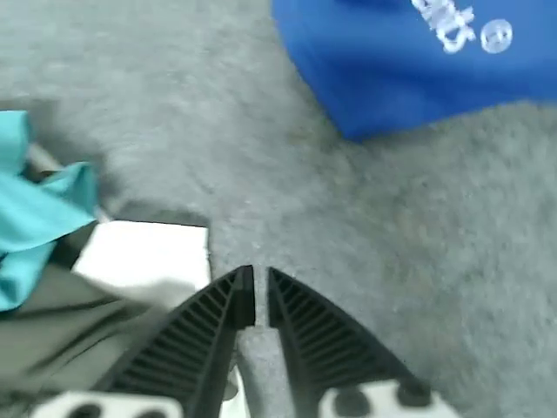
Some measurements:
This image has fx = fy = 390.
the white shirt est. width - 1.9 inches.
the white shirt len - 3.1 inches.
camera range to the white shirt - 9.5 inches.
